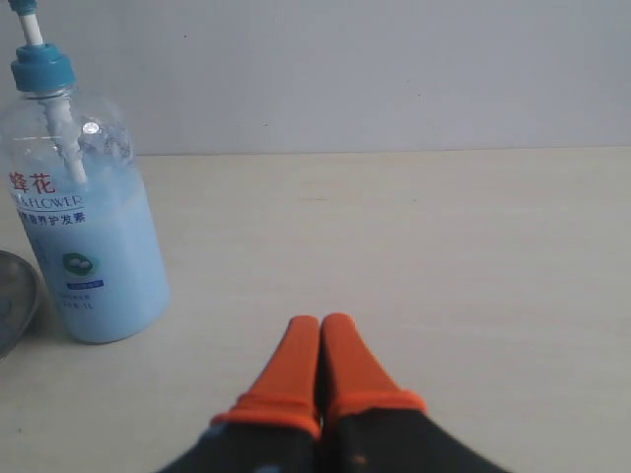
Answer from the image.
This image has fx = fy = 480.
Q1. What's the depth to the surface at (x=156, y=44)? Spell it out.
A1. Sixty-three centimetres.

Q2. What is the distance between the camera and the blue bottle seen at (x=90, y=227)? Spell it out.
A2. Thirty-three centimetres.

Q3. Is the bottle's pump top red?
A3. No, the pump top is teal-blue with a white stem.

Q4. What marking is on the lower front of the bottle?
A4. A dark green oval logo

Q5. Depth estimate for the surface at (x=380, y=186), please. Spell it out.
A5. Fifty-nine centimetres.

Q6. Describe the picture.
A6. An orange-tipped gripper points over a pale, mostly empty tabletop, with a light blue pump bottle and part of a grey rounded object on the left and a plain light wall behind.

